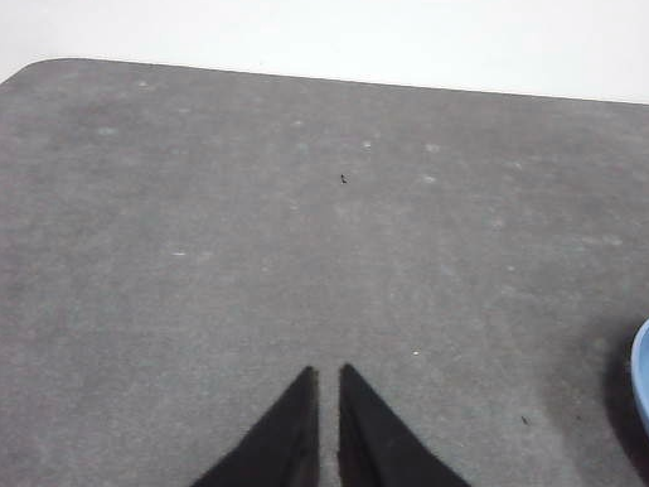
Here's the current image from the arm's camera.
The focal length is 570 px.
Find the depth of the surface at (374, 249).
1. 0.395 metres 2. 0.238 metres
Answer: 1
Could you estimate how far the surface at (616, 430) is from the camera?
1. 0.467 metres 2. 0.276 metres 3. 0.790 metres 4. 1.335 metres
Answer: 2
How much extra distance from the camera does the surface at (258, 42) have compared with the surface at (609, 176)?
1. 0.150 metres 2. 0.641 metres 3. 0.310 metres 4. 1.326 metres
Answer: 1
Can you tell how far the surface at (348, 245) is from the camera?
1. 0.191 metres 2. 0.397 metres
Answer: 2
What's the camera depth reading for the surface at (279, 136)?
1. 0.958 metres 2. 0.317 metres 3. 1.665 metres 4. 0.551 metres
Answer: 4
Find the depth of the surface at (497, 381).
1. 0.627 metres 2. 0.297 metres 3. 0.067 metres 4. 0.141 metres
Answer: 2
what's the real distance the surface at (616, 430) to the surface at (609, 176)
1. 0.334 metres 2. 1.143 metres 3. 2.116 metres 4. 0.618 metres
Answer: 1
